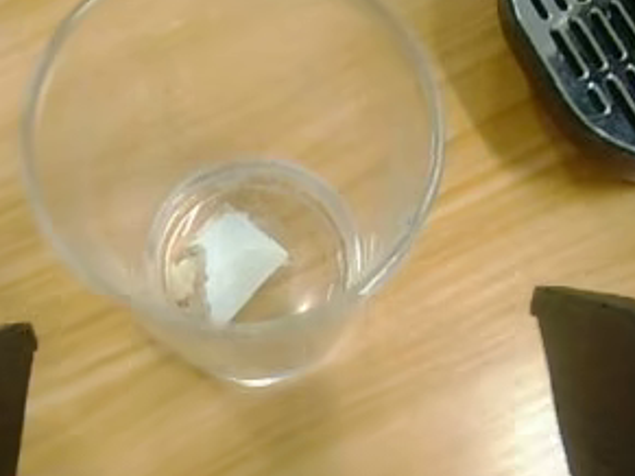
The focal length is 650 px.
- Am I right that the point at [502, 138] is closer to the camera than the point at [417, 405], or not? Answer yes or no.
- no
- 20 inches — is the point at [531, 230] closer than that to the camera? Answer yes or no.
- yes
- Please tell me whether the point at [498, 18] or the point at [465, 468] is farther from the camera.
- the point at [498, 18]
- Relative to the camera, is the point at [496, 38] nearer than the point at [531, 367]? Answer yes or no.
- no
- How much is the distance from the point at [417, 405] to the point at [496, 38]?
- about 4.6 inches
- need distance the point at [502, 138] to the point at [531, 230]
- about 1.2 inches
